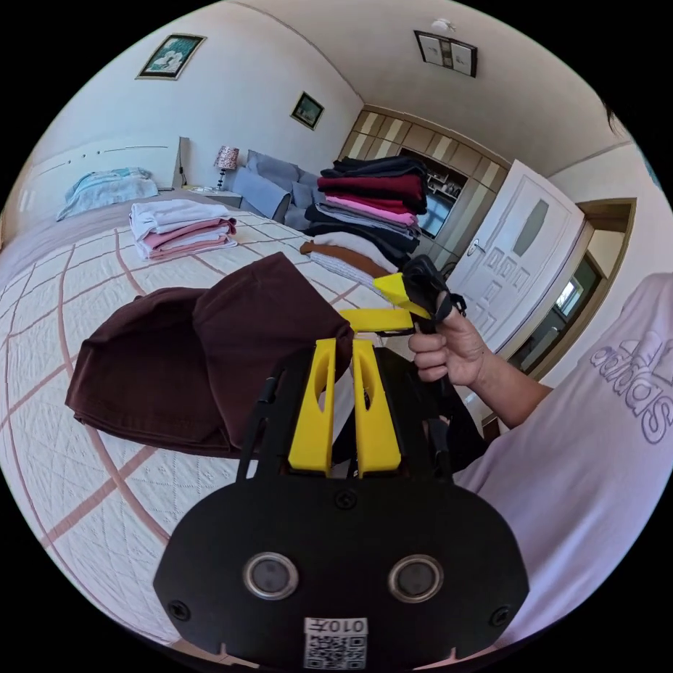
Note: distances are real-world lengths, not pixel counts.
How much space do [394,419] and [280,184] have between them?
3093 millimetres

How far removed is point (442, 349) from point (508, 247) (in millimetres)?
2225

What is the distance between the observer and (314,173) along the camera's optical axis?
3006 millimetres

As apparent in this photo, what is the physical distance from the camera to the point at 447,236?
324.4 cm

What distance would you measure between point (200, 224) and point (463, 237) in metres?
3.99

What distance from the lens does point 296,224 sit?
216.8 centimetres

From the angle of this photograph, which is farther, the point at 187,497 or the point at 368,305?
the point at 368,305

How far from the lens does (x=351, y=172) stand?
0.52 meters

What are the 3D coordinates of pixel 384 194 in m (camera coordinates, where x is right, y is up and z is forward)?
(0.143, 0.429, 0.522)

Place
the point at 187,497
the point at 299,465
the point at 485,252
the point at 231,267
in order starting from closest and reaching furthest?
the point at 299,465, the point at 187,497, the point at 231,267, the point at 485,252

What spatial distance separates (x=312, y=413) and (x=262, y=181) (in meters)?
2.40

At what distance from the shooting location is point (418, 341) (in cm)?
23.1

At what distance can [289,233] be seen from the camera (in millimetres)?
928

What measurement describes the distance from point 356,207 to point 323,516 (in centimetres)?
69.7

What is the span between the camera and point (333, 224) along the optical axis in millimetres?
627

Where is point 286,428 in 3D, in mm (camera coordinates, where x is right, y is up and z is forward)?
(-19, -34, 70)

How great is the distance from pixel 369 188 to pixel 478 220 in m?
3.64

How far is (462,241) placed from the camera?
3.06 m

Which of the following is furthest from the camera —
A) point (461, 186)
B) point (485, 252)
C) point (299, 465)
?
point (461, 186)

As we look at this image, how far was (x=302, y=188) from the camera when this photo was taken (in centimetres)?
257.4

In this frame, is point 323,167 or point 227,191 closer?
point 227,191

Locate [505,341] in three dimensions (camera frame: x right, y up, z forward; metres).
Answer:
(1.866, -0.035, 1.784)

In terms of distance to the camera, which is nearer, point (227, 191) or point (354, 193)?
point (354, 193)
